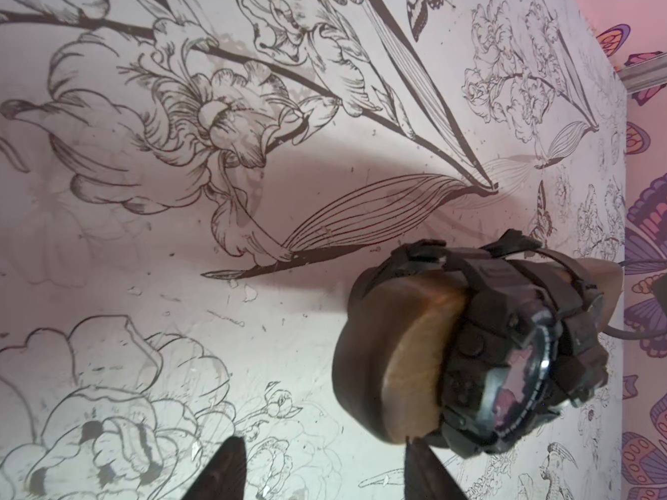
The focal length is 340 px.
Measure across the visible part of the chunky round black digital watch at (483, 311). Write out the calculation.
Real span ≈ 7.8 cm
Endpoints: (449, 248), (545, 422)
Span in pixels = sqrt((545 - 449)^2 + (422 - 248)^2) = 199 px
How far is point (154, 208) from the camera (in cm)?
13.5
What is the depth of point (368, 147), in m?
0.21
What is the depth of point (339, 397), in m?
0.11
